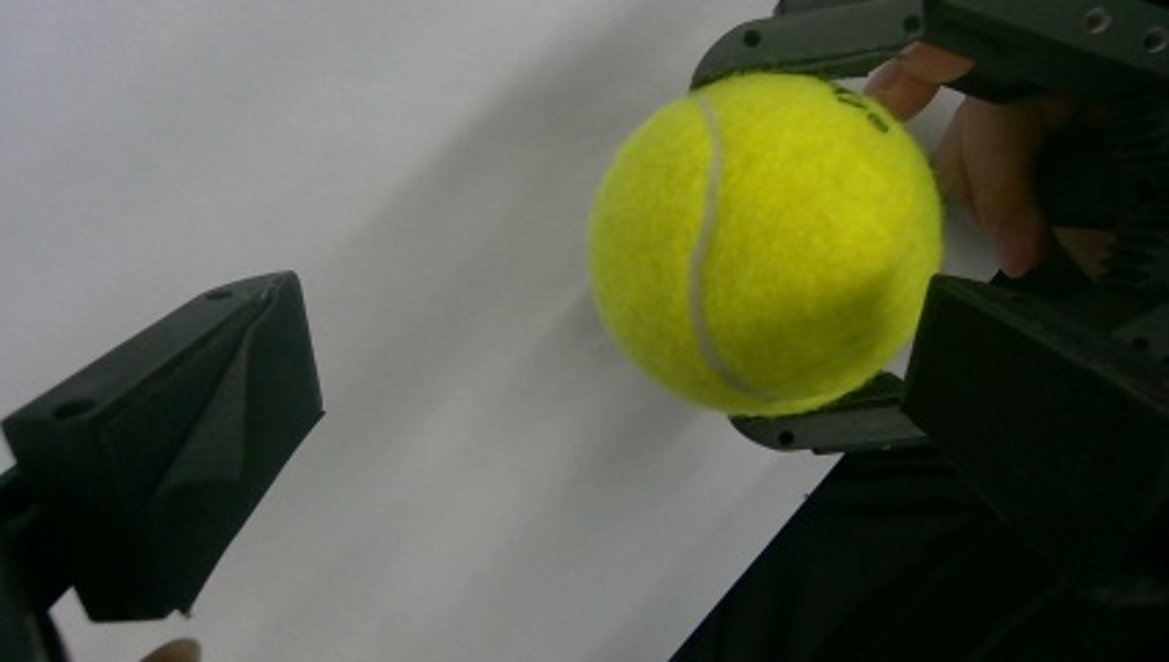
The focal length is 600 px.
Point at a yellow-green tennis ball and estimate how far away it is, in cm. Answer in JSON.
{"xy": [765, 224], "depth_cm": 9.5}
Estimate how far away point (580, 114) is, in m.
0.18
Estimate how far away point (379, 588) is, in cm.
18.5
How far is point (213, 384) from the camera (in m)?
0.07
